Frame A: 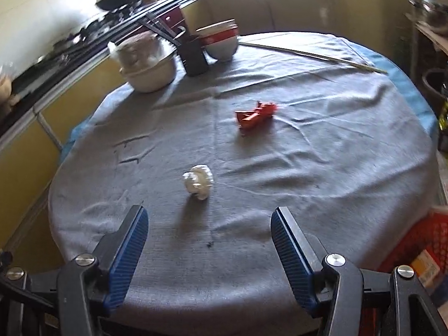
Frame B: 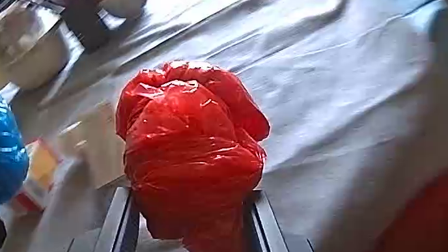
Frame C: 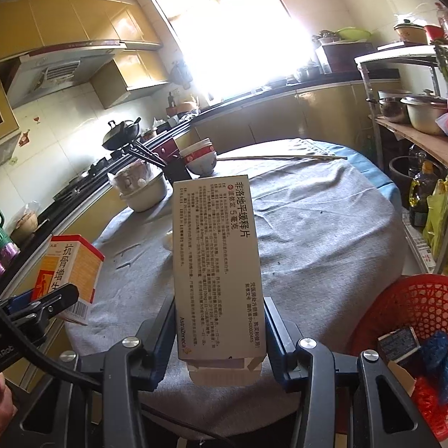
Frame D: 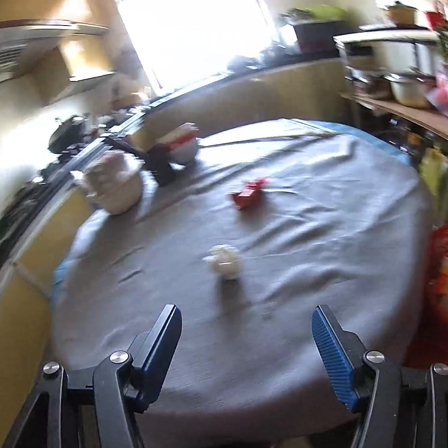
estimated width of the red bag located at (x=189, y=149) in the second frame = 1.6 inches
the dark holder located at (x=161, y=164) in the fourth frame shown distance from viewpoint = 24.5 inches
